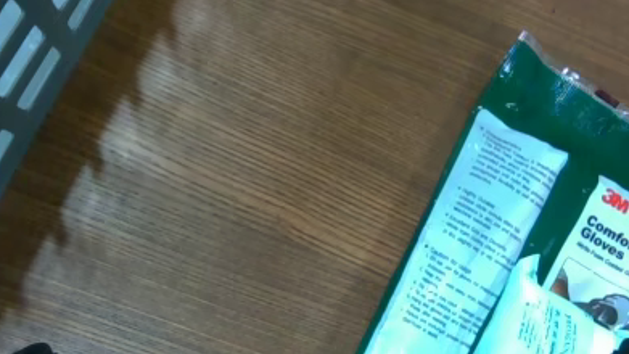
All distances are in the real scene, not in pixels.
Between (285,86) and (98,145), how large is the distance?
3.76 inches

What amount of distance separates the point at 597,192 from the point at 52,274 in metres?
0.272

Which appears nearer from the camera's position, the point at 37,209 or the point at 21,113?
the point at 21,113

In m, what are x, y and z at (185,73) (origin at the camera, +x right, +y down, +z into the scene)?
(-0.064, -0.052, 0.265)

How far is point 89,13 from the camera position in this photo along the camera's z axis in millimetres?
222

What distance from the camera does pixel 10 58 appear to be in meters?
0.177

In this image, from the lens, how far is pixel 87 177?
25.4 cm

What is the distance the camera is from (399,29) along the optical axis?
10.98 inches

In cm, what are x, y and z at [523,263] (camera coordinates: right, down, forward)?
(10.5, 4.3, 25.5)

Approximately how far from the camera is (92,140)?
257 millimetres

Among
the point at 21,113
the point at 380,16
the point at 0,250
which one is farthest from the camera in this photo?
the point at 380,16

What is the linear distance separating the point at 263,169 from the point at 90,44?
4.11 inches

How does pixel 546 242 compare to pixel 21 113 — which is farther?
pixel 546 242

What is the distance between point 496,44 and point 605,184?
9.5cm

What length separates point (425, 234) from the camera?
25.6cm

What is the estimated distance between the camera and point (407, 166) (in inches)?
10.63

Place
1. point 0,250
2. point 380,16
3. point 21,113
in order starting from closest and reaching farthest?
point 21,113, point 0,250, point 380,16

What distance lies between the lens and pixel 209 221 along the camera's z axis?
0.844ft

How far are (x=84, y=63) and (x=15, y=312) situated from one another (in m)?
0.122

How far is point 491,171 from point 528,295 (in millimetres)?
64

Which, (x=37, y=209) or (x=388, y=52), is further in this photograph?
(x=388, y=52)

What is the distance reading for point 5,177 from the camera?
237 mm

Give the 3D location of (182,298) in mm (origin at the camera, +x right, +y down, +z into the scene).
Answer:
(-63, 58, 252)
